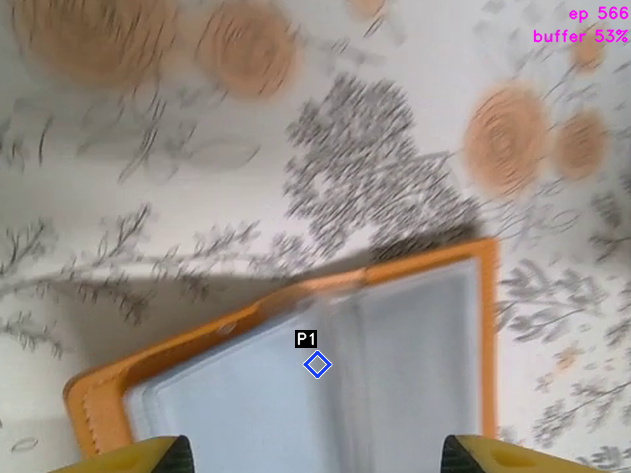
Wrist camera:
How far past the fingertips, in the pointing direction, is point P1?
77 mm or so.
